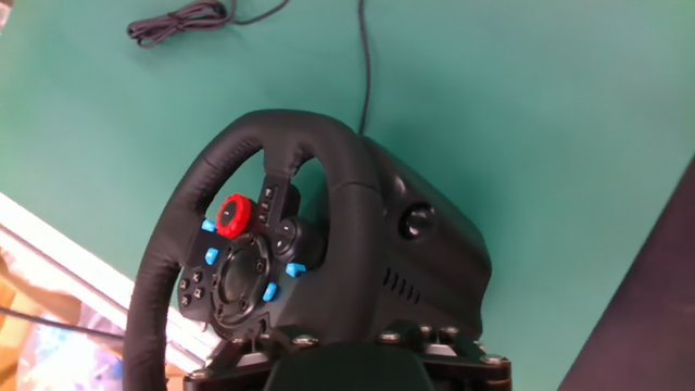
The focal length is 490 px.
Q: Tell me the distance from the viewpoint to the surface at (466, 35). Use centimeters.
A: about 48.4 centimeters
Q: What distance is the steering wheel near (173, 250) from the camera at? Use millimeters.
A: about 432 millimeters
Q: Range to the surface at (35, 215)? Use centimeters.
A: about 56.7 centimeters
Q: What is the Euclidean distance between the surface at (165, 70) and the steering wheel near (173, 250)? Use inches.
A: about 8.3 inches
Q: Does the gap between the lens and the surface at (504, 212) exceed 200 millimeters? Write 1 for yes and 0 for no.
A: 1
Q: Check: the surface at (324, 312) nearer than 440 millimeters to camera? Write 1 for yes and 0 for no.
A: 1
